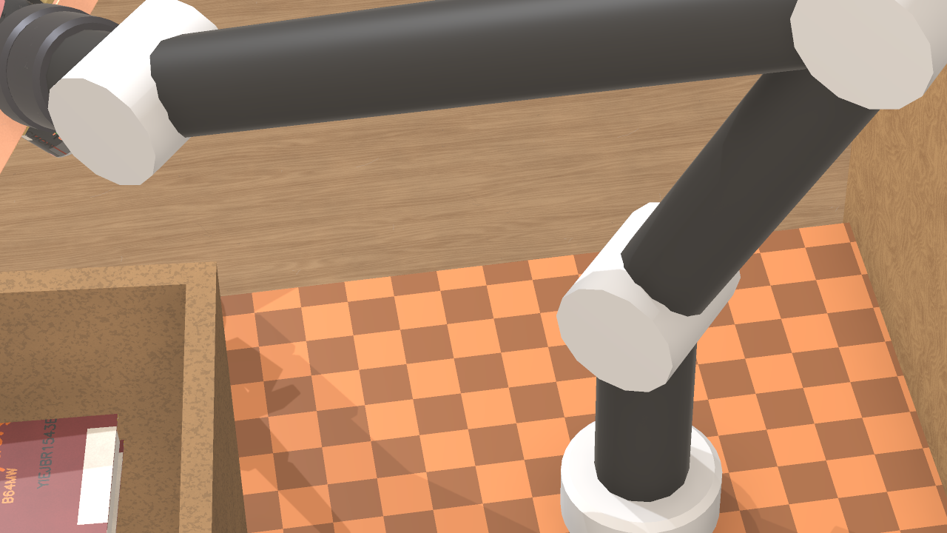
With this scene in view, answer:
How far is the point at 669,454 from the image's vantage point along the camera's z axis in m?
1.403

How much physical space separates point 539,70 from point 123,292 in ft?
0.743

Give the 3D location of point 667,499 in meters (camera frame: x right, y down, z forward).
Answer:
(0.100, 0.120, 1.426)

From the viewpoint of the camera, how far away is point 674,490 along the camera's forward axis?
4.685 feet

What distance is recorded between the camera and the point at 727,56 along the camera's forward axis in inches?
45.91

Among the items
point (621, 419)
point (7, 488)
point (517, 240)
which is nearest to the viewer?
point (7, 488)

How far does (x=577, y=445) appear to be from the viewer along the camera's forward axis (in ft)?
4.766

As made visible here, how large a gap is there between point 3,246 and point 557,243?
53.0 cm

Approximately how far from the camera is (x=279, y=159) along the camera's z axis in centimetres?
273.1

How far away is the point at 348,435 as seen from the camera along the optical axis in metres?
1.506

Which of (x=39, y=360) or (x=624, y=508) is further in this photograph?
(x=624, y=508)

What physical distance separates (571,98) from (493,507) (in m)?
1.355

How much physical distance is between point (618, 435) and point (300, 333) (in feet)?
0.795

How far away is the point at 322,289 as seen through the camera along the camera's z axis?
1.585 m

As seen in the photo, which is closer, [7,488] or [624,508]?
[7,488]

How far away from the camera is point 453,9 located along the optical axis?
1235 mm

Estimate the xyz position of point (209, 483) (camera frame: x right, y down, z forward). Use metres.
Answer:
(-0.114, 0.094, 1.196)

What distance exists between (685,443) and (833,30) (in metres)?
0.341

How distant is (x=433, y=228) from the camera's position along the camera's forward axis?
266.0cm

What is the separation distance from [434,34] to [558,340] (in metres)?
0.358

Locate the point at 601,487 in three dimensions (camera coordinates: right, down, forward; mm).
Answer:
(66, 114, 1432)

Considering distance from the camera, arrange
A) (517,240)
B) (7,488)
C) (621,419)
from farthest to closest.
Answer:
(517,240) > (621,419) > (7,488)
